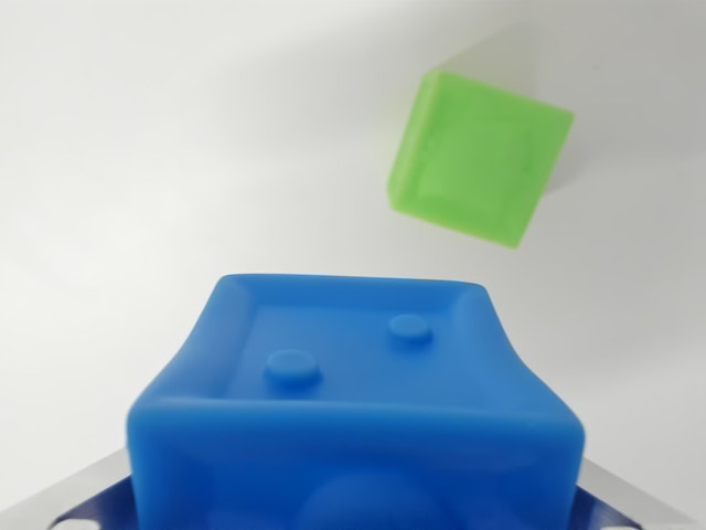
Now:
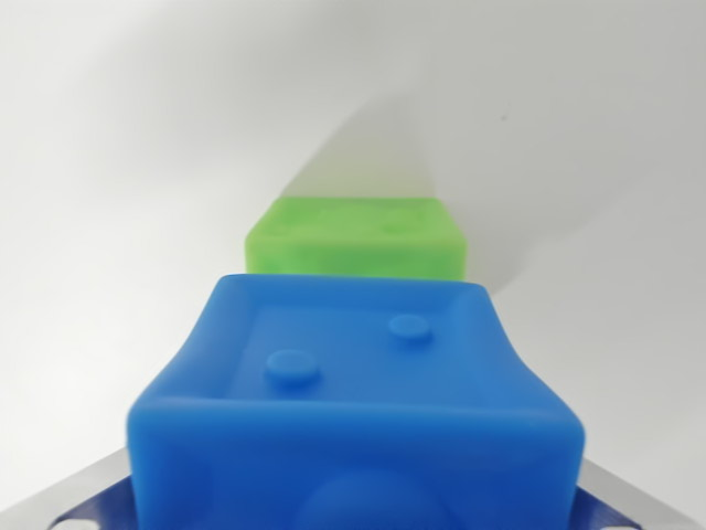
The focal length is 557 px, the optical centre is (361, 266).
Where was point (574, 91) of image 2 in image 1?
[645, 63]
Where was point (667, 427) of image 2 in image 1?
[629, 326]
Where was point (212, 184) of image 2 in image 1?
[384, 48]
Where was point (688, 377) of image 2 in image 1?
[655, 291]
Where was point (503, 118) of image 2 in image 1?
[595, 66]
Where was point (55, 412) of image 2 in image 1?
[205, 184]
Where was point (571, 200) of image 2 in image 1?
[620, 139]
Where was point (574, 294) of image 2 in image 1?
[599, 207]
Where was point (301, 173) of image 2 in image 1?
[448, 60]
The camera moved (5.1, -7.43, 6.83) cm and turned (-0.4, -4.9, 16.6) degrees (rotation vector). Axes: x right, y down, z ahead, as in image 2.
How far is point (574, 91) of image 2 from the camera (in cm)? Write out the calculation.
In image 1: (645, 63)
Lens distortion: small
Without the rotation = (645, 63) rotated by (0.4, 4.9, -16.6) degrees = (633, -34)
Shift in y = -34 - 91 = -125 px
Pixels from centre = -34 - 266 = -300 px
Depth = (focal length * move down - pixels from centre * move ahead) / shift = (557 * (-7.43) - (-300) * 6.83) / (-125) = (-4138.51 - (-2049)) / (-125) = -2089.51 / (-125) = 16.7 cm
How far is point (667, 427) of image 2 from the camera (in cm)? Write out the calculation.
In image 1: (629, 326)
Lens distortion: small
Without the rotation = (629, 326) rotated by (0.4, 4.9, -16.6) degrees = (695, 235)
Shift in y = 235 - 427 = -192 px
Pixels from centre = 235 - 266 = -31 px
Depth = (focal length * move down - pixels from centre * move ahead) / shift = (557 * (-7.43) - (-31) * 6.83) / (-192) = (-4138.51 - (-211.73)) / (-192) = -3926.78 / (-192) = 20.5 cm
